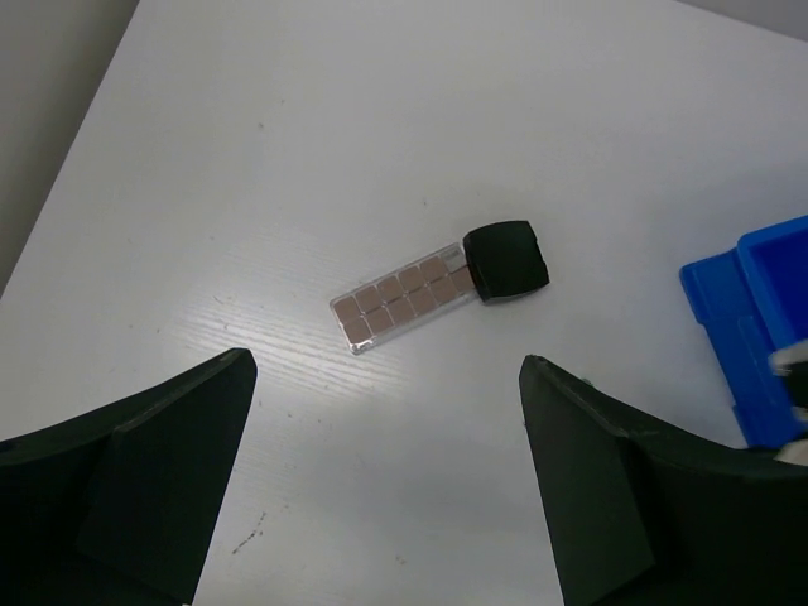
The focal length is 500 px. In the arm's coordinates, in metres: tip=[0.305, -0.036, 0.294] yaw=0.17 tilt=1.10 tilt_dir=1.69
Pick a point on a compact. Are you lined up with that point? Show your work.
Compact: at (498, 264)
Spot straight below the gripper: (365, 398)
Error right in the picture ≈ 0.111 m
Error up in the picture ≈ 0.112 m
Picture right, in the arm's axes = (cos(yaw), sin(yaw)) = (cos(0.17), sin(0.17)) = (0.986, 0.169)
Picture up, in the arm's axes = (-sin(yaw), cos(yaw)) = (-0.169, 0.986)
Move = error right × picture right + error up × picture up = 0.111 × (0.986, 0.169) + 0.112 × (-0.169, 0.986) = (0.091, 0.129) m
Target = tip + move = (0.305, -0.036) + (0.091, 0.129) = (0.396, 0.093) m
Length of the move = √(0.091² + 0.129²) = 0.158 m
Lined up (within 0.02 m)? 0.158 ≥ 0.02, so no
